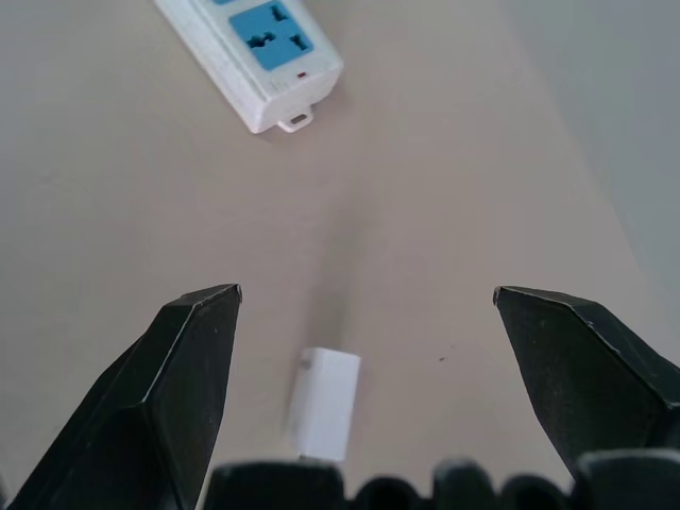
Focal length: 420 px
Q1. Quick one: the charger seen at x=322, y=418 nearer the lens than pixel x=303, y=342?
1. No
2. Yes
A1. 2. Yes

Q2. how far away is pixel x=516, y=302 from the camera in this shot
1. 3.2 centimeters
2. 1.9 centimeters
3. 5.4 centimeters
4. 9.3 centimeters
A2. 4. 9.3 centimeters

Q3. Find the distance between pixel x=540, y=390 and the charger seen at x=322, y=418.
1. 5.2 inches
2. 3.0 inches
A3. 1. 5.2 inches

